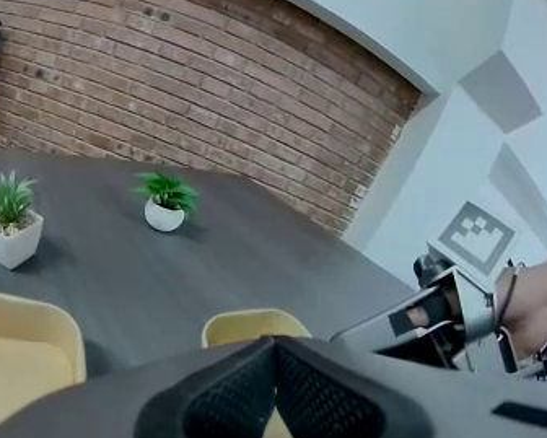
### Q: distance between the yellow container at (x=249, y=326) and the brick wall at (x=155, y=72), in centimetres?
94.5 cm

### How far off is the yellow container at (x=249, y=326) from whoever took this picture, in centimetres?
24.1 cm

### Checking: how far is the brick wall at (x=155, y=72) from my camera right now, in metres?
0.775 m

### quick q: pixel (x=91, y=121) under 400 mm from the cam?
no

